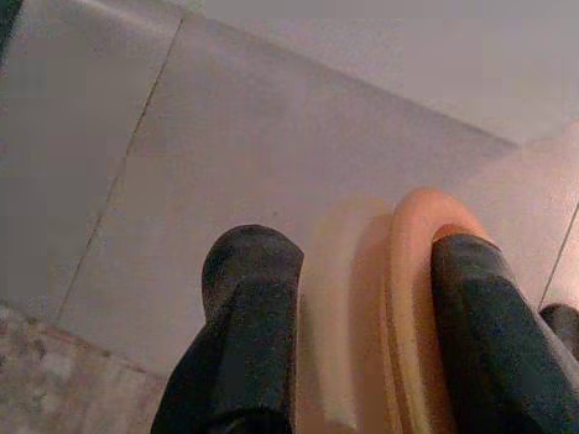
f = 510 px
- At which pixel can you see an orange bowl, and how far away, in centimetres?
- (405, 372), 6.3 centimetres
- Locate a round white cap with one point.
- I don't see a round white cap.
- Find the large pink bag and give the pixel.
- I can't see the large pink bag here.
